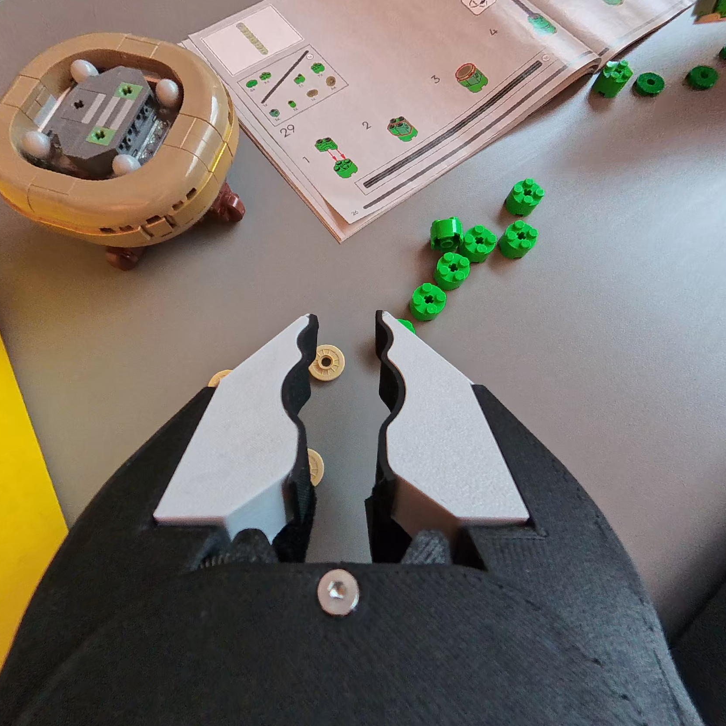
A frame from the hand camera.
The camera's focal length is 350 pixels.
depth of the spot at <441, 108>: 0.20m
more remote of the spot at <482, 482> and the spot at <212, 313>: the spot at <212, 313>
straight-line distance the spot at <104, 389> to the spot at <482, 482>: 0.17m
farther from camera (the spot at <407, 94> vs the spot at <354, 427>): the spot at <407, 94>
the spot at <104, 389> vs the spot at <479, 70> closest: the spot at <104, 389>
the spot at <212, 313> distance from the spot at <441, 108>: 0.18m
